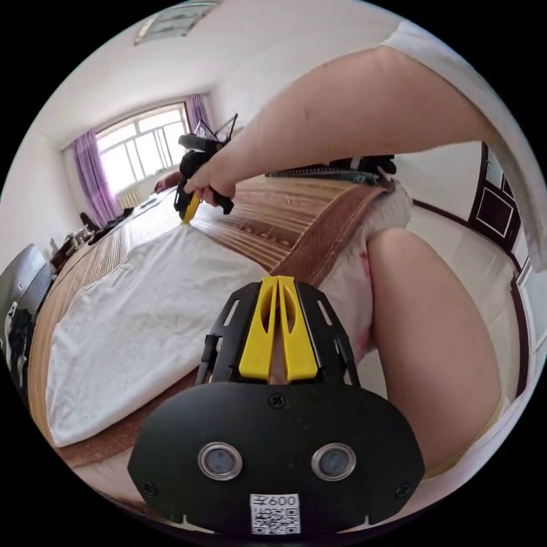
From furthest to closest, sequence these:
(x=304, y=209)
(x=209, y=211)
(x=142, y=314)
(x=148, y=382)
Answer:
(x=209, y=211), (x=304, y=209), (x=142, y=314), (x=148, y=382)

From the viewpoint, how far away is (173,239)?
1.272ft

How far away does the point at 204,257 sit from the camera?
28.4 cm

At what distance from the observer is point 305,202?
0.349 m

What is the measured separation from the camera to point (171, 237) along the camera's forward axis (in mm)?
396

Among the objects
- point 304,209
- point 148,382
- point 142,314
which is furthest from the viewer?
point 304,209

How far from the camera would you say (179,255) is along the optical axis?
0.316 meters

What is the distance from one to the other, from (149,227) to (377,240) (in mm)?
815

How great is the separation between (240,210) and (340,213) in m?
0.249

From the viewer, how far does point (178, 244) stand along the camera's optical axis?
0.355m

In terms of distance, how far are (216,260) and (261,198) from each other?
0.831 ft

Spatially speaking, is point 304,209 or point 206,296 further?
point 304,209

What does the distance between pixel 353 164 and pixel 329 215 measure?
0.349m

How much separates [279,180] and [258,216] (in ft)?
1.024

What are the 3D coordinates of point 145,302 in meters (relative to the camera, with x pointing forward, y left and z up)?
(0.237, 0.241, -0.044)

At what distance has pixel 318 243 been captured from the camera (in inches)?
9.98

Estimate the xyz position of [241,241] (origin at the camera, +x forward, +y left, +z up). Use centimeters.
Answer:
(29.3, 6.5, 6.9)

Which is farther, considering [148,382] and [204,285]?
[204,285]

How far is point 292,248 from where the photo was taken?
254mm

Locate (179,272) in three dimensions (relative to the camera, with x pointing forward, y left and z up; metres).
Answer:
(0.273, 0.184, 0.012)

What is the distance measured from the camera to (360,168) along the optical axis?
0.440 m

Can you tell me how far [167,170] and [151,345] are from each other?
4.758 m

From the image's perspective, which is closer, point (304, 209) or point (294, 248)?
point (294, 248)
